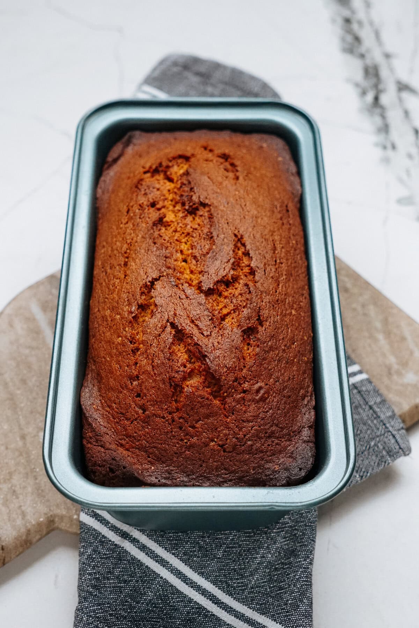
What would you say the width of the browned bread crust @ column 199, row 316 is? I need it in millimetres. Leave out the unit.
Answer:
104
Give the depth of the browned bread crust @ column 199, row 316 relative to the camera. I need it in millimetres. Leave out the unit.
Answer:
435
What would you say the width of the teal metal loaf pan @ column 78, row 318 is? I need it in millimetres. Leave out the unit.
Answer:
136
